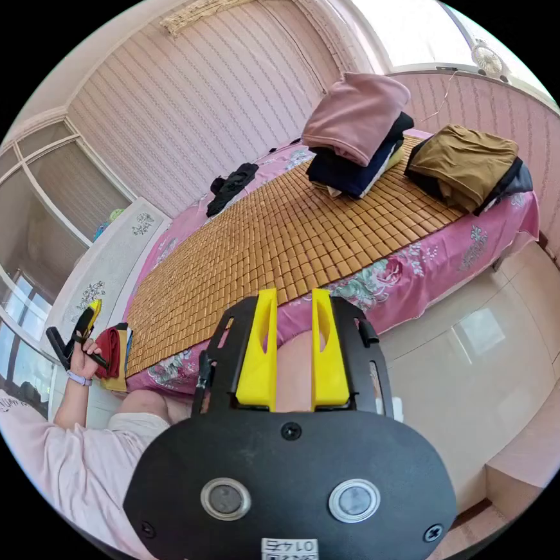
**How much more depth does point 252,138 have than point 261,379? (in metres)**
1.341 m

